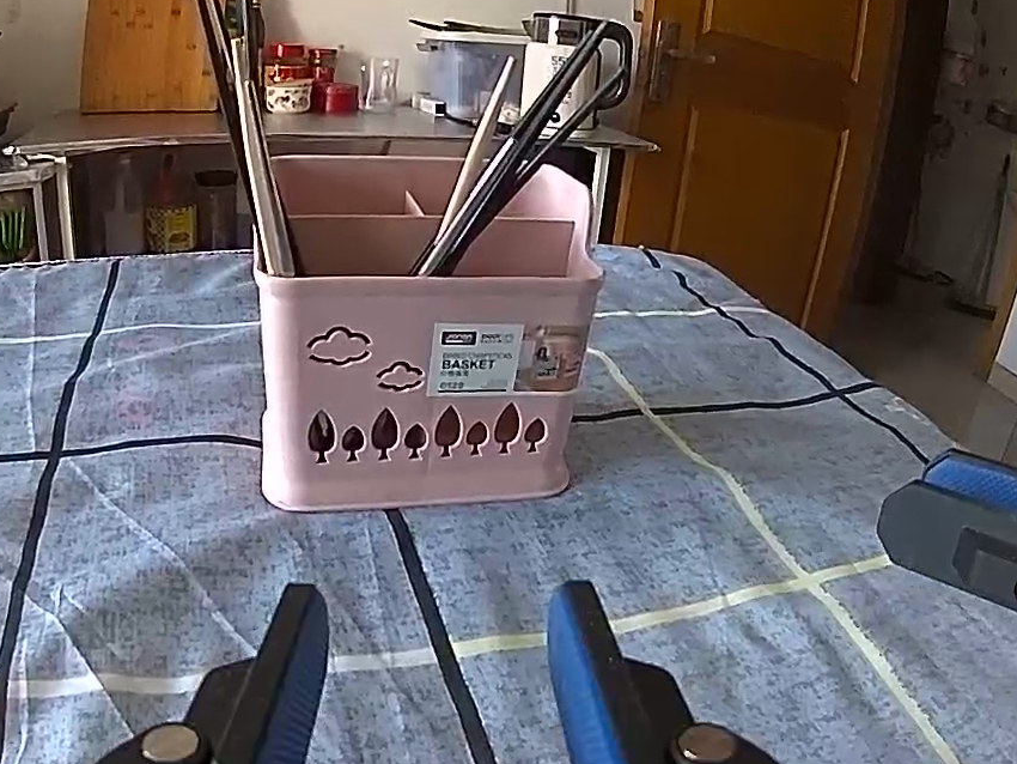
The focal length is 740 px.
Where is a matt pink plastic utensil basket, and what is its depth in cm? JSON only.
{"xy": [407, 392], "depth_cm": 30.9}
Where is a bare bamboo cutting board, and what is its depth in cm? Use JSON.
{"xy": [147, 61], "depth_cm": 133.6}
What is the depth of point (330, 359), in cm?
29.5
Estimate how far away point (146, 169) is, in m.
1.394
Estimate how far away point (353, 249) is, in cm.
31.5
